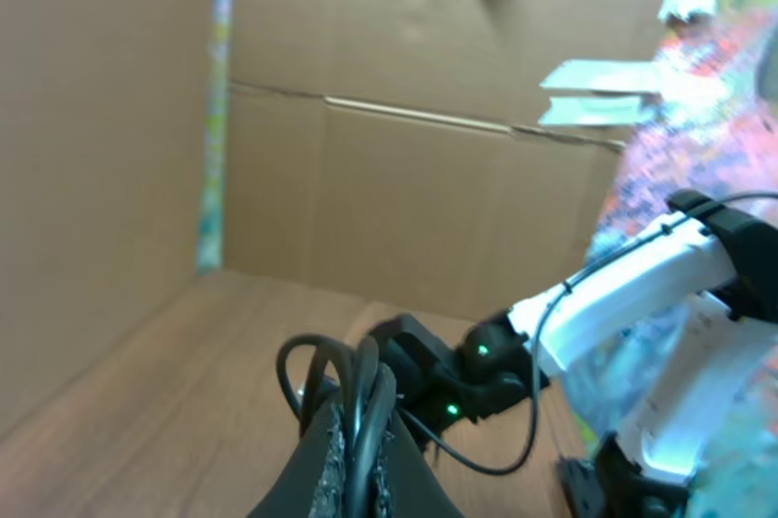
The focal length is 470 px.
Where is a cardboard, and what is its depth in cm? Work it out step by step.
Pixel: (417, 207)
Opposite edges: (228, 158), (617, 158)
Size in the image = 617 − 228 = 389 px
Real size ≈ 80.9 cm
Distance = focal length × real size / size in the image = 470 × 80.9 / 389 = 97.7 cm
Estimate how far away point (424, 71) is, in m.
0.909
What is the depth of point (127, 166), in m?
0.740
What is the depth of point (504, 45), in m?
0.871
